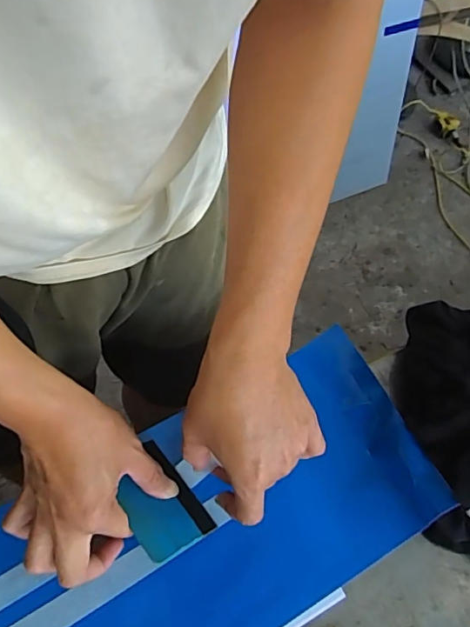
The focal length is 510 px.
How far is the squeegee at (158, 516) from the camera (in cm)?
42.3
